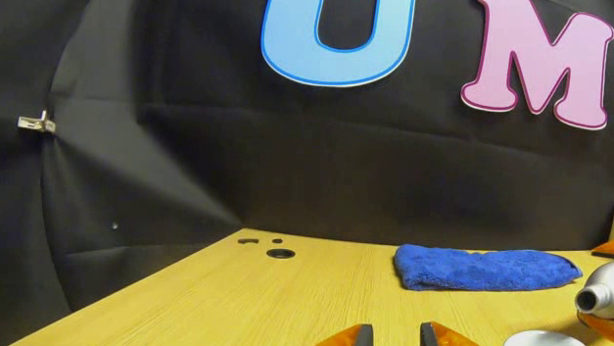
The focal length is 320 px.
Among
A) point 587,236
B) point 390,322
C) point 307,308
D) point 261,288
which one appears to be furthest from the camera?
point 587,236

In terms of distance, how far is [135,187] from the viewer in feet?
1.999

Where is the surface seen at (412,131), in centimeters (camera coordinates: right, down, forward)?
(19.6, -9.0, 56.1)

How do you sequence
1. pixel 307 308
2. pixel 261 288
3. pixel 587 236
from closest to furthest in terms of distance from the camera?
pixel 307 308 < pixel 261 288 < pixel 587 236

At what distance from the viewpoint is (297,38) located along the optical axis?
0.549 metres

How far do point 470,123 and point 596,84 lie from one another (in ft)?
1.090

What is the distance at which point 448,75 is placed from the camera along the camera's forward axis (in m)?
0.521

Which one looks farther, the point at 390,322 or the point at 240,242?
the point at 240,242

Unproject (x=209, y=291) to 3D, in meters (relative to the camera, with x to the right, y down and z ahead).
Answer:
(-0.142, 0.174, 0.385)

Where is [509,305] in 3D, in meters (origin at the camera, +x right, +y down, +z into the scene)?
(0.274, 0.216, 0.337)

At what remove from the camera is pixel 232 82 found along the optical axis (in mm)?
596

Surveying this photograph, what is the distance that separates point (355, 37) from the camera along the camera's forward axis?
1.753ft

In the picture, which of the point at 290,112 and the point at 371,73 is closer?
the point at 371,73

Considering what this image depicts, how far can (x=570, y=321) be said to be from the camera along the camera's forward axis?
25.2 cm

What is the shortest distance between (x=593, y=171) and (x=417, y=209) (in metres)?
0.427

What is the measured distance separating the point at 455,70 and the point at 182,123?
56.2 cm

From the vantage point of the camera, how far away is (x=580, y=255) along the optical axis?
502 mm

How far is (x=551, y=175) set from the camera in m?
0.506

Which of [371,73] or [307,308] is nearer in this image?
[307,308]

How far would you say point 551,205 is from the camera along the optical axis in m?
0.518

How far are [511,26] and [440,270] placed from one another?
1.812 feet

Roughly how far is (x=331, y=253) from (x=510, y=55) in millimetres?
572

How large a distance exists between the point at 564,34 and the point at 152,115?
0.908 meters
